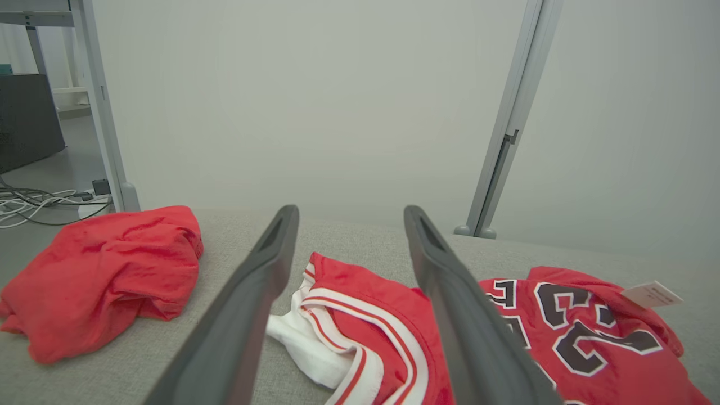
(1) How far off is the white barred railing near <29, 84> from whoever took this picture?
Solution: white barred railing not visible
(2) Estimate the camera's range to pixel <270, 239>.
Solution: approximately 8.6 cm
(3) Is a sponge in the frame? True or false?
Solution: false
